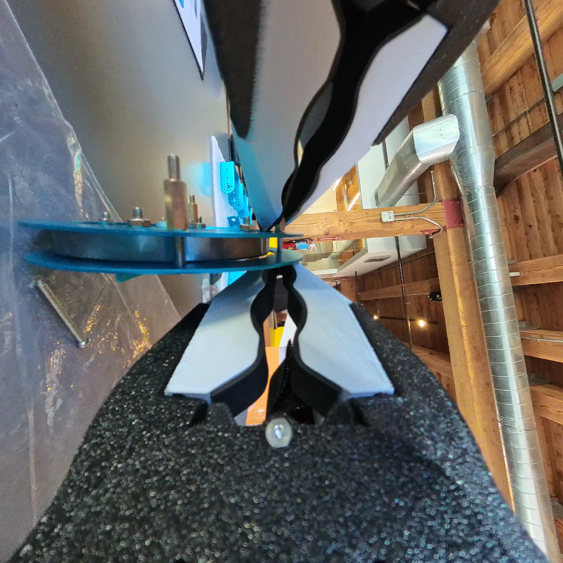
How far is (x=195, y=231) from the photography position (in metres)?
0.08

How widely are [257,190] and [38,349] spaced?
11.8 cm

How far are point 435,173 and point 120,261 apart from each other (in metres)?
3.63

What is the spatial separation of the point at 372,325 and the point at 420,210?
10.595ft

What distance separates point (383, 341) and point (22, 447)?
0.473 feet

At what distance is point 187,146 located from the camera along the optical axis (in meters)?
0.30

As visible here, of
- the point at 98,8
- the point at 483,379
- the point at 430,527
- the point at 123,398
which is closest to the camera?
the point at 430,527

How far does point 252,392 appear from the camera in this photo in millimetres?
73

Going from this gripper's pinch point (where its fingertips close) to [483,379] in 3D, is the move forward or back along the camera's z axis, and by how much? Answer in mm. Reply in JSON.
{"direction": "forward", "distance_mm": 2373}

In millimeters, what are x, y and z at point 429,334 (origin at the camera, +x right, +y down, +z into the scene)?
(2732, 970, 4353)

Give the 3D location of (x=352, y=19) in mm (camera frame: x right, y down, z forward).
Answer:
(22, -82, 74)

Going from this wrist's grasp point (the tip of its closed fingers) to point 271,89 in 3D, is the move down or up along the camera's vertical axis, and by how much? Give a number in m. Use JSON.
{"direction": "up", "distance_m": 0.042}

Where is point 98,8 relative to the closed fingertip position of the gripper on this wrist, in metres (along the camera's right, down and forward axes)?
(-0.120, -0.165, 0.004)

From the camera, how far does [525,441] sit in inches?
81.00

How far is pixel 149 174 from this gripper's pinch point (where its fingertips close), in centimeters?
14.7

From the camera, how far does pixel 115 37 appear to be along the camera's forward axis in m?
0.17

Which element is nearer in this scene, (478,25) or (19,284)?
(478,25)

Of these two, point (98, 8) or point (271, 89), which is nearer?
point (271, 89)

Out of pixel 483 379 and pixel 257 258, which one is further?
pixel 483 379

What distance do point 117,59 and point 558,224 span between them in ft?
11.36

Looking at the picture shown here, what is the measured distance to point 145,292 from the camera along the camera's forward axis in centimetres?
18.3

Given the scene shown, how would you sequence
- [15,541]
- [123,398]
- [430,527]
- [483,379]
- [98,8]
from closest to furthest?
[430,527] → [123,398] → [15,541] → [98,8] → [483,379]

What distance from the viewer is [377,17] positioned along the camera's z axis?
0.07 meters

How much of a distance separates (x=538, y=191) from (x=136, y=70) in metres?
3.58

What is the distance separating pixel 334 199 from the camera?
4.89 metres

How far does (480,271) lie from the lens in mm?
2326

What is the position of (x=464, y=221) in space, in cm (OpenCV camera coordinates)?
(210.9, -69.1, 272.1)
